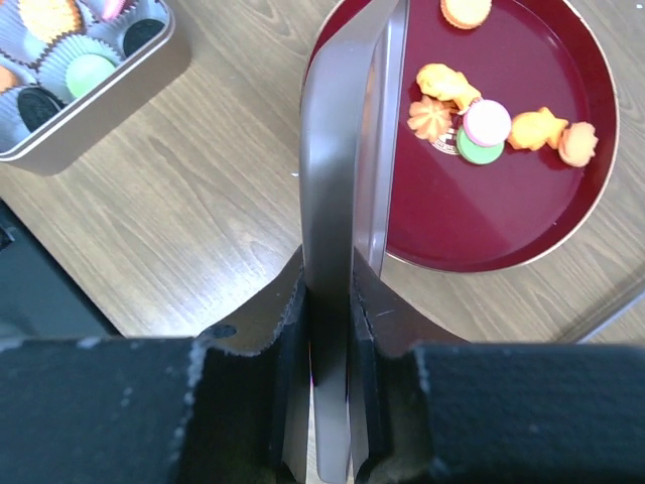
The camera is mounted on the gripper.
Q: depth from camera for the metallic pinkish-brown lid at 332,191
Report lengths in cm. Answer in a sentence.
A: I'd estimate 9.0 cm.
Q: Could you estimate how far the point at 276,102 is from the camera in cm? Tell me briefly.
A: About 40.0 cm from the camera.
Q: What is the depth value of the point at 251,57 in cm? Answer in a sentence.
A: It's roughly 40.7 cm from the lens.
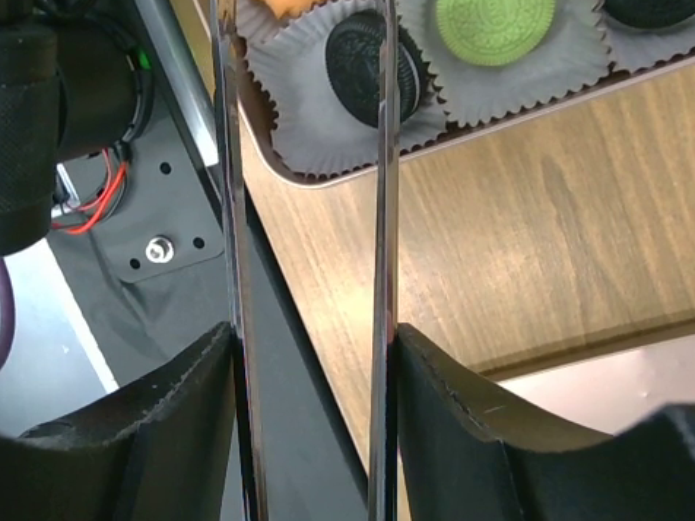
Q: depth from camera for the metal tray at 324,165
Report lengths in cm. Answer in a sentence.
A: I'd estimate 23.2 cm.
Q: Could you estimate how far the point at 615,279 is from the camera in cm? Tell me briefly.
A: About 25.9 cm from the camera.
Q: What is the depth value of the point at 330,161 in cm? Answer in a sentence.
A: It's roughly 23.4 cm from the lens.
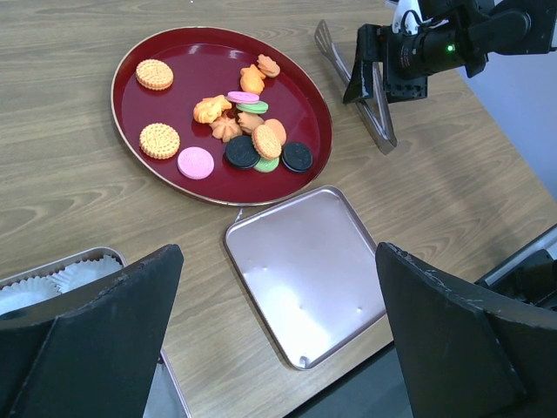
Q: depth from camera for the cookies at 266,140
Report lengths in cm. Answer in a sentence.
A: I'd estimate 43.8 cm.
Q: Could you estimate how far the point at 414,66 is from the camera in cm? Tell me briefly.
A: About 45.5 cm from the camera.
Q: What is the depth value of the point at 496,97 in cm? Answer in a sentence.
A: It's roughly 75.2 cm from the lens.
